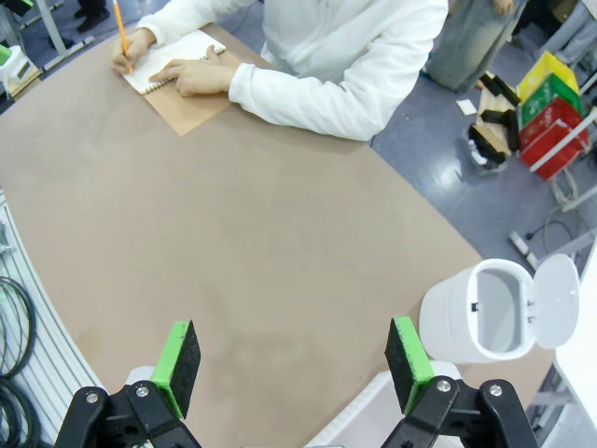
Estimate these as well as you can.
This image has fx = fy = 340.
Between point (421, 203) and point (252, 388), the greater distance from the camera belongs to point (421, 203).
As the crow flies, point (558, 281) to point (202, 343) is 0.48m.
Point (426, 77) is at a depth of 2.01m.
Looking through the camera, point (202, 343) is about 0.45m away.
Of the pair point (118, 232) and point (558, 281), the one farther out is point (118, 232).
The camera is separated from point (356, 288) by 0.50m.
